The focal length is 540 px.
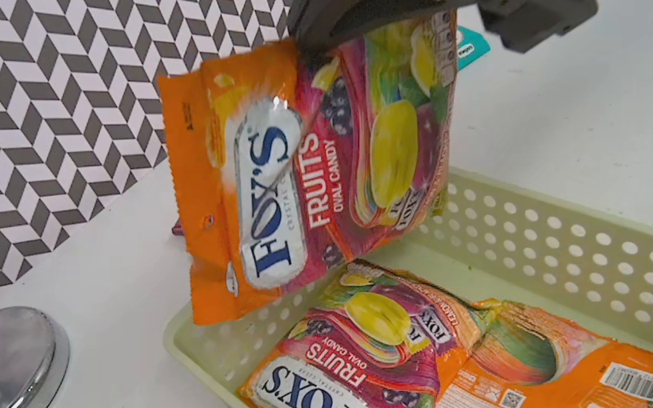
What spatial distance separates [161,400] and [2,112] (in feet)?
1.105

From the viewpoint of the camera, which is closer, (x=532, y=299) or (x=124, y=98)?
(x=532, y=299)

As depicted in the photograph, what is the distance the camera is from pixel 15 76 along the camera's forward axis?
21.42 inches

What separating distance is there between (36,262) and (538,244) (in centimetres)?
53.0

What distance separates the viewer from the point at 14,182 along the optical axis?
0.564 meters

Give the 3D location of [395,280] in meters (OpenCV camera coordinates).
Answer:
(0.052, 0.056, 0.402)

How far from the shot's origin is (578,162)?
0.469 meters

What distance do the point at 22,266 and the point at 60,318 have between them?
127 millimetres

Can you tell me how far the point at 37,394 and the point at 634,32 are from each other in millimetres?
654

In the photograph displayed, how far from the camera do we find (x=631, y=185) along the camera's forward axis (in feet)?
1.433

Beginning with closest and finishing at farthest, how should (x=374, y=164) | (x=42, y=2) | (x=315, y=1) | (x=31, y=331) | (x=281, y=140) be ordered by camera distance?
(x=315, y=1), (x=281, y=140), (x=374, y=164), (x=31, y=331), (x=42, y=2)

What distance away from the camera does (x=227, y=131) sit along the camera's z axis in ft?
0.820

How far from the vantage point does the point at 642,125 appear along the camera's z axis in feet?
1.581

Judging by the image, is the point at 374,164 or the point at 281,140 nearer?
the point at 281,140

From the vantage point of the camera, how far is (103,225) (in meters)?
0.588

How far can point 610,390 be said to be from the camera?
0.315 meters

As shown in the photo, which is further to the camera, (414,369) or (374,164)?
(414,369)

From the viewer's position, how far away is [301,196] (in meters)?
0.276

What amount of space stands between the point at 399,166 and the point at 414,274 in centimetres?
13.3

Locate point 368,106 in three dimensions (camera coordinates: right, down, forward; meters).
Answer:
(0.022, -0.045, 0.283)

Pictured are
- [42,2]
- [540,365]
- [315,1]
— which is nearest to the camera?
[315,1]

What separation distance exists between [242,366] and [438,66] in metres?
0.234

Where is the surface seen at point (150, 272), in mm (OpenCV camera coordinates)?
(-170, 65, 511)
